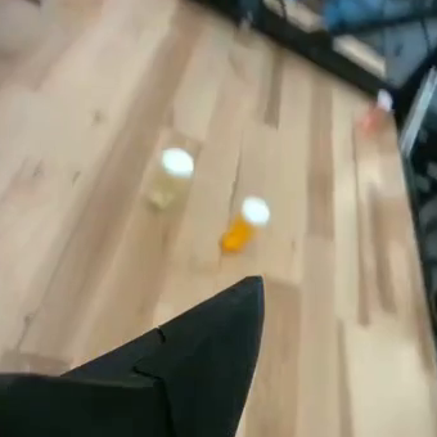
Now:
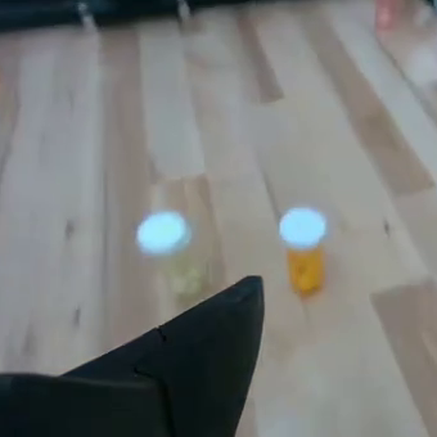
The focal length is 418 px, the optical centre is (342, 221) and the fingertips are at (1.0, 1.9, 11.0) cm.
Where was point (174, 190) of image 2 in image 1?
[177, 139]
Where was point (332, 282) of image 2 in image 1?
[245, 253]
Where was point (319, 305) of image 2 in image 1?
[230, 262]
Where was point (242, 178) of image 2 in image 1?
[224, 160]
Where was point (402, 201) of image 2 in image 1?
[311, 237]
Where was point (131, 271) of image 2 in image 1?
[125, 170]
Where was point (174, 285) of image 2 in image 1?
[153, 195]
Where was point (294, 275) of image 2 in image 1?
[227, 234]
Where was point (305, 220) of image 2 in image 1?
[260, 208]
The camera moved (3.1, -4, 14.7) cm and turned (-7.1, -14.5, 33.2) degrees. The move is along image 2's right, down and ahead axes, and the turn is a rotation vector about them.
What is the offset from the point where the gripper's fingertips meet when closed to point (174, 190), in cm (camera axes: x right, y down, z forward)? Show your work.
Match in image 1: (177, 139)
Lens distortion: small
Corrected for the turn = (177, 139) rotated by (7.1, 14.5, -33.2) degrees = (253, 165)
Shift in x = 253 − 174 = 79 px
Pixels from centre = 253 − 342 = -89 px
Depth = (focal length × move right − pixels from centre × move ahead) / shift = (418 × 3.1 − (-89) × 14.7) / 79 = (1295.8 − (-1308.3)) / 79 = 2604.1 / 79 = 33.0 cm
Right of the camera = (x − centre x) × depth / focal length = (174 − 342) × 33.0 / 418 = -13.3 cm
Down from the camera = (y − centre y) × depth / focal length = (190 − 221) × 33.0 / 418 = -2.4 cm
Offset = (right, down, depth) − fingertips = (-13.3, -2.4, 33.0) − (1.0, 1.9, 11.0) = (-14.3, -4.3, 22.0) cm
Between the fingers? no
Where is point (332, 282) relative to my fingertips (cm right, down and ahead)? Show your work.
Match in image 1: (245, 253)
Lens distortion: small
Corrected for the turn = (245, 253) rotated by (7.1, 14.5, -33.2) degrees = (365, 221)
Shift in y = 221 − 282 = -61 px
Pixels from centre = 221 − 221 = 0 px
Depth = (focal length × move down − pixels from centre × move ahead) / shift = (418 × (-4) − 0 × 14.7) / (-61) = (-1672 − 0) / (-61) = -1672 / (-61) = 27.4 cm
Right of the camera = (x − centre x) × depth / focal length = (332 − 342) × 27.4 / 418 = -0.7 cm
Down from the camera = (y − centre y) × depth / focal length = (282 − 221) × 27.4 / 418 = 4.0 cm
Offset = (right, down, depth) − fingertips = (-0.7, 4.0, 27.4) − (1.0, 1.9, 11.0) = (-1.7, 2.1, 16.4) cm
Between the fingers? no
